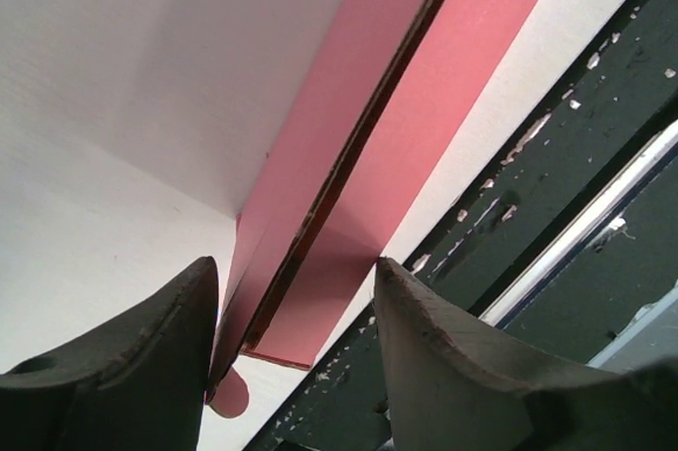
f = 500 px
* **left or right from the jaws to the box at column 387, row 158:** right
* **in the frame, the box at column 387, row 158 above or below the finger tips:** above
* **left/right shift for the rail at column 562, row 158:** 0.115 meters to the right
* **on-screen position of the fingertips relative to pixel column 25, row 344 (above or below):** above
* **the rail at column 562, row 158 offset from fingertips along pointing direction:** 0.071 meters
